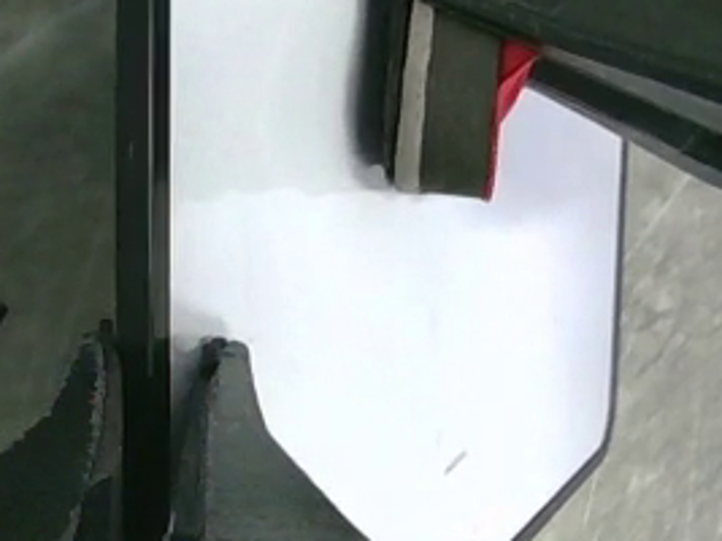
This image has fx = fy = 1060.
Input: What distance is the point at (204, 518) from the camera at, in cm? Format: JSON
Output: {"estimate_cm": 8.4}
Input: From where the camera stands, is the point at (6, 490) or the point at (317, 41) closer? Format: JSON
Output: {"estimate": "point at (6, 490)"}
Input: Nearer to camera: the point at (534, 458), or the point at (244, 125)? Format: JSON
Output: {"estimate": "point at (244, 125)"}
